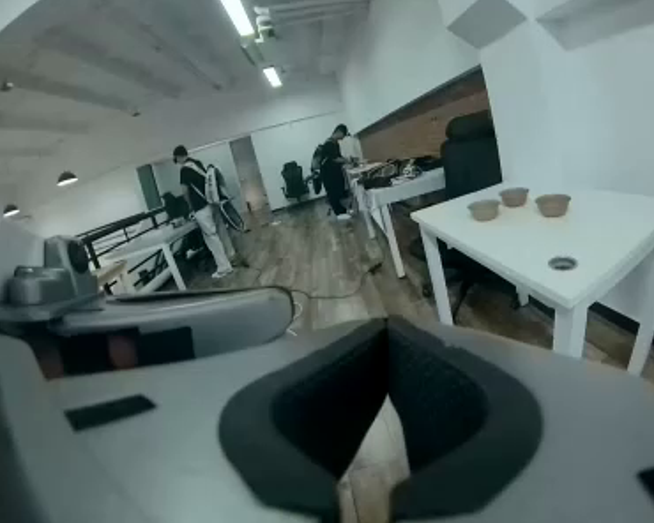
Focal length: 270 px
**Could you estimate how far point <177, 223> is from the camera? I need it in meters. No need to be exact.**
3.5 m

**In this picture, how far from the camera is point <200, 80>? I need it in meters. No need to be exact.**
4.4 m

**In this photo, does point <195, 191> lie less than 2 m from the point the shot was taken from? Answer yes or no.**
no

